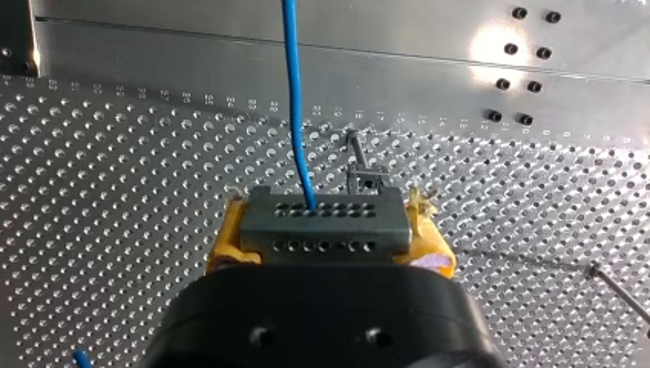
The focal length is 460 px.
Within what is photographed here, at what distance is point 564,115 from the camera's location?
453mm

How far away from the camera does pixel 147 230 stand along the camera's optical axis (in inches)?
19.50

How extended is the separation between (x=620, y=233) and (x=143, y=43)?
0.523 m

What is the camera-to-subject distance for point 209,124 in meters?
0.458

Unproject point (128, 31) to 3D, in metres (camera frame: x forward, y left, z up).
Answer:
(0.425, 0.182, 0.152)

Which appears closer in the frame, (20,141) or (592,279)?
(20,141)

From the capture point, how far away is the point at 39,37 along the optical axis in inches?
16.72

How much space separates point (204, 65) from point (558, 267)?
16.96 inches

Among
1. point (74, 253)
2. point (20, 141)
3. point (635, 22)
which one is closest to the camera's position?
point (635, 22)

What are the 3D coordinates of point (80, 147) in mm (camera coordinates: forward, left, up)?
(463, 246, 49)

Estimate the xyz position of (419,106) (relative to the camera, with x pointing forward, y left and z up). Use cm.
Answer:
(45.1, -9.0, 8.8)

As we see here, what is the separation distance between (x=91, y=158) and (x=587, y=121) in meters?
0.495

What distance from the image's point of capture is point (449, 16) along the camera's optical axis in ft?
1.384

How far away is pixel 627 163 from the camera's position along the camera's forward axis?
1.545 ft

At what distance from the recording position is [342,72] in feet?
1.442

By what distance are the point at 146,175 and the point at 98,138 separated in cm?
5.6

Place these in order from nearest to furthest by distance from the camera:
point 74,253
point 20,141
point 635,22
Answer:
point 635,22
point 20,141
point 74,253

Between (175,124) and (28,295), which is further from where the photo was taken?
(28,295)

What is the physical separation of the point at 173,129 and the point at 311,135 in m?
0.136

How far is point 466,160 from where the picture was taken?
1.546 ft

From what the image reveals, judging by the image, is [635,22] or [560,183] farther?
[560,183]

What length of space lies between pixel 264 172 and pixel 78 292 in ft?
0.841

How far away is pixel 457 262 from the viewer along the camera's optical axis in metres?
0.526
